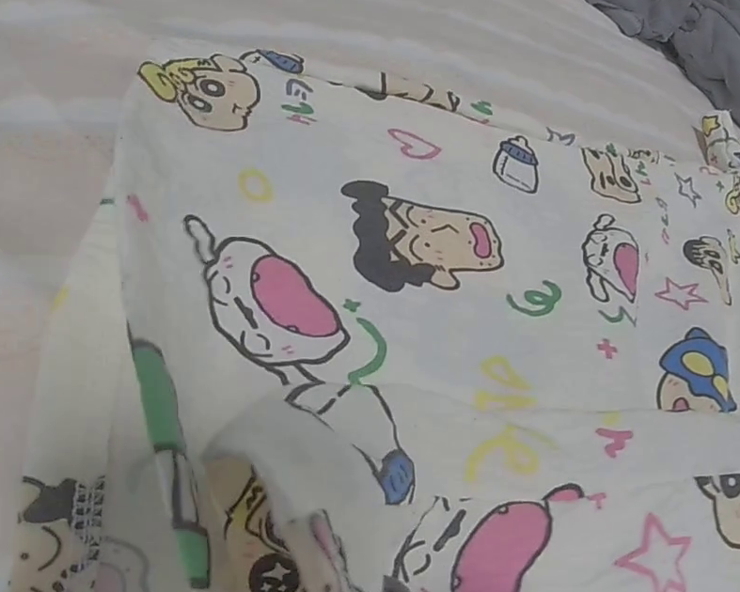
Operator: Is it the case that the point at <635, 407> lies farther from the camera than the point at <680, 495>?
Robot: yes
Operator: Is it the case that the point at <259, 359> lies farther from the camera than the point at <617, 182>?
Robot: no
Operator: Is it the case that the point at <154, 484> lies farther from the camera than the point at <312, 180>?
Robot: no
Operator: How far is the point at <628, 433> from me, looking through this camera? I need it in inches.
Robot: 4.9
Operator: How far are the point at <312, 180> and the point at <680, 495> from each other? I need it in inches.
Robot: 5.8
